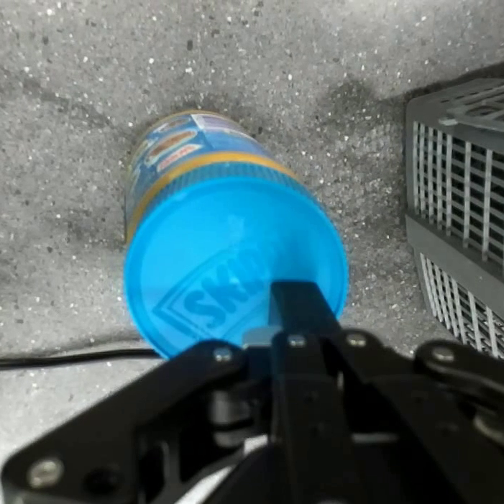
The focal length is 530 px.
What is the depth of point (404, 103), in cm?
28.6
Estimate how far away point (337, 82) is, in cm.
27.6
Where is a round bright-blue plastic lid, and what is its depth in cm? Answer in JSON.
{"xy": [236, 234], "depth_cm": 16.2}
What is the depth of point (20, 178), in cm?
27.3
